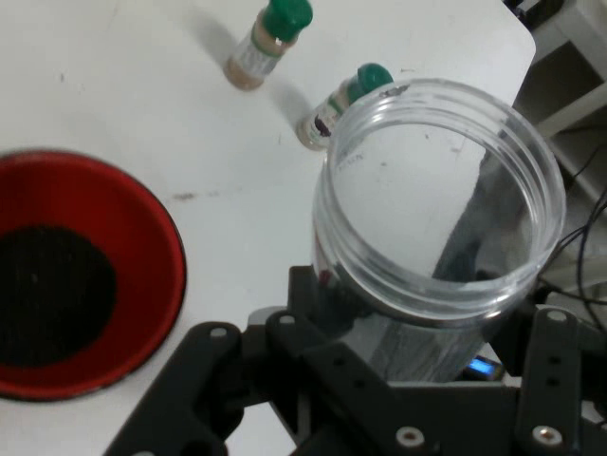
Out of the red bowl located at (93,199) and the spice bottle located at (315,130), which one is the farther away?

The spice bottle

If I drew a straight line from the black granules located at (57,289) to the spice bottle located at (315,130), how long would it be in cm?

26.3 cm

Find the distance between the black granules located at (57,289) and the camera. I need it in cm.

37.7 cm

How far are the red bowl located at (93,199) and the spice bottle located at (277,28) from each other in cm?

19.8 cm

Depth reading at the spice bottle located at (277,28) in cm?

46.0 cm

